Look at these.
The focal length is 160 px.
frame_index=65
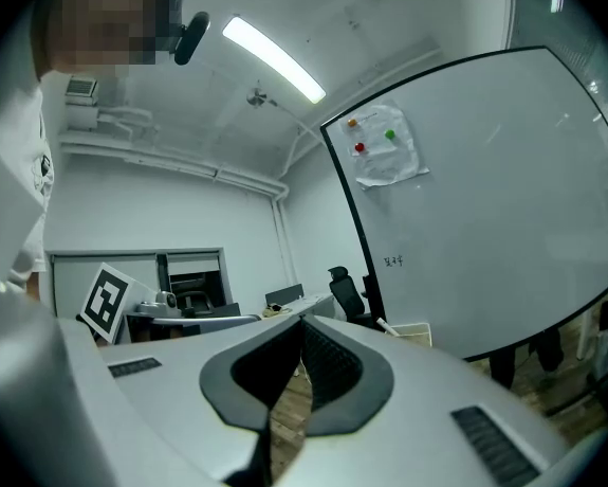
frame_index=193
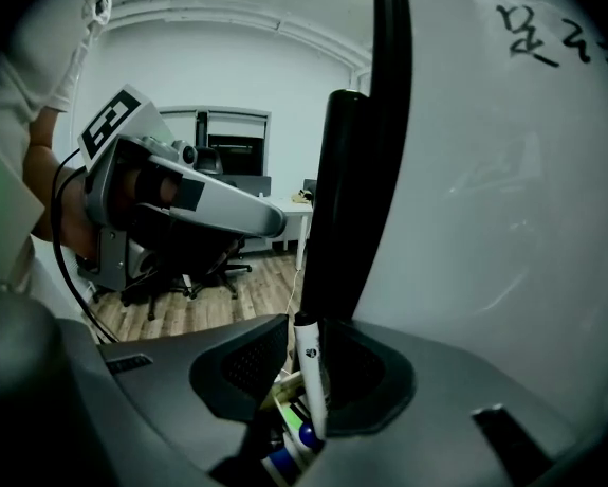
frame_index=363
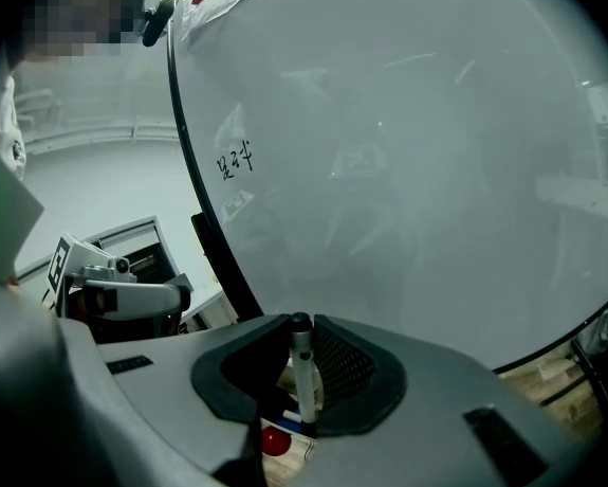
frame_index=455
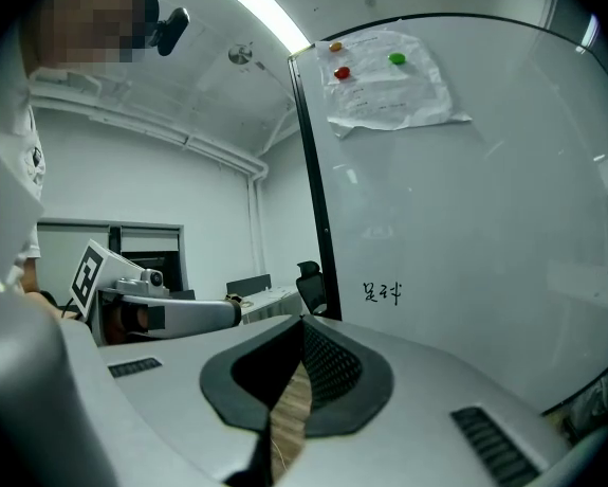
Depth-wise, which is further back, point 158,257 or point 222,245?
Point 222,245.
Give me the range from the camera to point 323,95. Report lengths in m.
0.22 m.
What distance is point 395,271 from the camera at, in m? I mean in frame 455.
0.18 m.
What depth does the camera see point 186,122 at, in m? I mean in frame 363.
0.15 m.
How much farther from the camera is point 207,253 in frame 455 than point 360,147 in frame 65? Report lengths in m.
1.51 m.
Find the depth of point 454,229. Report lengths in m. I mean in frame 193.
0.04 m.
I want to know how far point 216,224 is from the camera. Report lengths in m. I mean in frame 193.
0.10 m.
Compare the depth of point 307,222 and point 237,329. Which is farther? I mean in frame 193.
Point 307,222.
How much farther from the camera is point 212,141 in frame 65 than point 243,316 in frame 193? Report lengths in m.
0.89 m.
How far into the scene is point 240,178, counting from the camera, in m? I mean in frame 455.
2.57 m.
